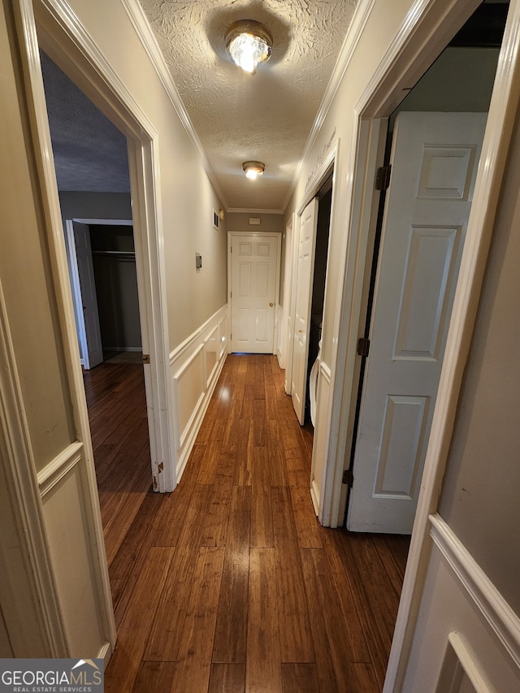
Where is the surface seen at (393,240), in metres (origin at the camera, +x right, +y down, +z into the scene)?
(0.59, -0.47, 1.17)

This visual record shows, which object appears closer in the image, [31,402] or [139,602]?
[31,402]

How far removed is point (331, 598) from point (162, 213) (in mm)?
2117

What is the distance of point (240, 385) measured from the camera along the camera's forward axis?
3.61 m

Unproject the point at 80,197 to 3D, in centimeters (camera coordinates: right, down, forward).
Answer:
(-249, -208, 370)

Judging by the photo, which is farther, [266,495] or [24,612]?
[266,495]

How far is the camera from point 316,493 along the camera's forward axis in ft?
5.59

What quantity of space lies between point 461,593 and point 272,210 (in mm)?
4787

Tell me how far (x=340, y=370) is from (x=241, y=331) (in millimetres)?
3746

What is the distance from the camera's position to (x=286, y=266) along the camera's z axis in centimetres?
375

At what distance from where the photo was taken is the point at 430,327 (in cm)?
125

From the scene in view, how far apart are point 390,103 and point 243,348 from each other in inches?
167

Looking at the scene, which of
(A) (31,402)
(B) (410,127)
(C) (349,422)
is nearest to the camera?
(A) (31,402)

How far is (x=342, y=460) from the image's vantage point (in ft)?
4.77

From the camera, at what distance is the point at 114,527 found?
5.06 feet

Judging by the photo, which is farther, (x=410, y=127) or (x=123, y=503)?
(x=123, y=503)

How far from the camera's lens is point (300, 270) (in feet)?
8.79

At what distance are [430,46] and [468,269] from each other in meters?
0.75

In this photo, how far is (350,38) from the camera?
1.19m

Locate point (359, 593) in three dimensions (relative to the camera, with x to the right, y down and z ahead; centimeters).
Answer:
(46, 115, 124)

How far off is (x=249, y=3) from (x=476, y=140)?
1.08 metres

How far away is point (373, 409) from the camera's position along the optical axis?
1.35 meters

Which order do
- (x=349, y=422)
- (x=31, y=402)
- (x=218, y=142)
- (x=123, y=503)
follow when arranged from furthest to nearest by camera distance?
(x=218, y=142), (x=123, y=503), (x=349, y=422), (x=31, y=402)
